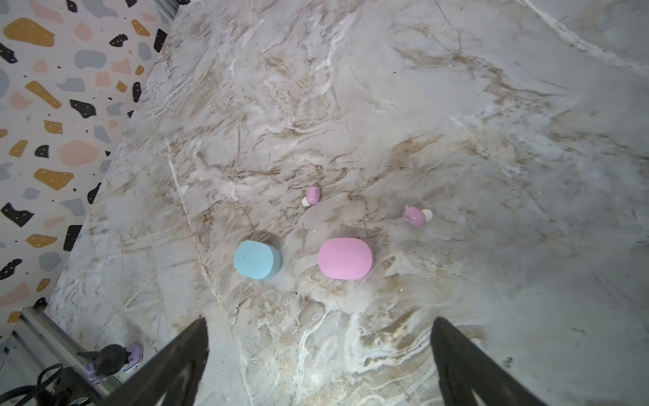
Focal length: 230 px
Looking down the gripper's axis, the fingertips are behind the blue case located at 256,259 by 15.6 centimetres.
In the pointing direction, the distance still to close between the jaws and the wireless bluetooth earbuds located at 311,195 is 19.7 centimetres.
The TCP must translate sideways to align with the wireless bluetooth earbuds located at 311,195, by 0.6 centimetres to the left.
The gap between the jaw tips and the pink case located at 345,257 is about 14.6 centimetres.
To line the gripper up with the blue case located at 256,259, it needs to move 7.4 centimetres to the left.
